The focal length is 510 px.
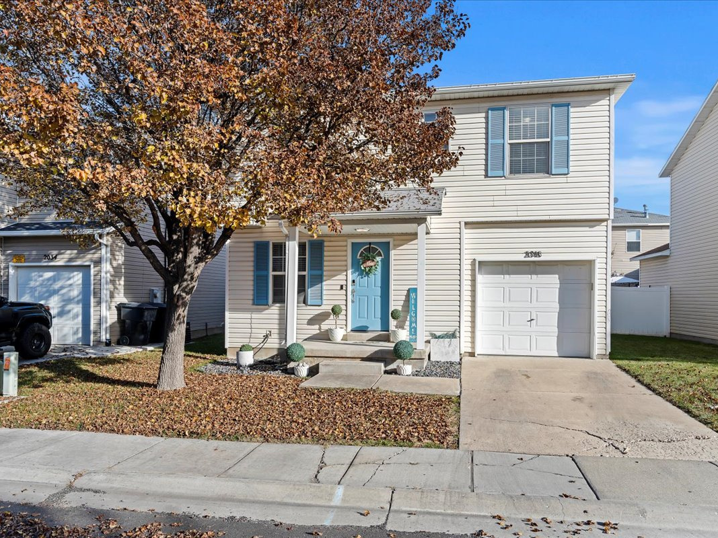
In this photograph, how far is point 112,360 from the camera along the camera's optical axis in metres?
11.4

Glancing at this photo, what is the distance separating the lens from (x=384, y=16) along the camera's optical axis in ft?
24.8

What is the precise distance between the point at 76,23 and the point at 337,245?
680 centimetres

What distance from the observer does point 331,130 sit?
303 inches

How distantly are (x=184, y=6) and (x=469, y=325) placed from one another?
8.31m

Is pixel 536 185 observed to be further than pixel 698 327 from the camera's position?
No

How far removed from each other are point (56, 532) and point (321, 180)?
193 inches

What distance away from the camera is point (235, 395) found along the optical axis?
26.3 feet

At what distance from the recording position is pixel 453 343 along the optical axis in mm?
10668

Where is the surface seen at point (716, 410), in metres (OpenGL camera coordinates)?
(4.81, -1.90, -6.75)

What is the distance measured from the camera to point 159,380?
8.32 m

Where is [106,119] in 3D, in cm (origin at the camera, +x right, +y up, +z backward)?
(-366, 218, -751)

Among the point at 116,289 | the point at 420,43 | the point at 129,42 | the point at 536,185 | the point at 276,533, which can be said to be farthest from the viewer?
the point at 116,289

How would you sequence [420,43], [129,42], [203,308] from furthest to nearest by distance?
[203,308] > [420,43] > [129,42]

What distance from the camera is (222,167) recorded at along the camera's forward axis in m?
7.37

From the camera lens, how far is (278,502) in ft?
14.9

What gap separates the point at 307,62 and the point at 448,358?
641cm

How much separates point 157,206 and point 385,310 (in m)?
5.42

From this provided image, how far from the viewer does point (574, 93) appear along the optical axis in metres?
11.0

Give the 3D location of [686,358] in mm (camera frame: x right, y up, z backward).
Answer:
(7198, -1962, -11070)

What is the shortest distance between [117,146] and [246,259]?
17.4 ft

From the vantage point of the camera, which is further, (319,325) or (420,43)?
(319,325)

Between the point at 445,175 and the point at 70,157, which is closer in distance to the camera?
the point at 70,157
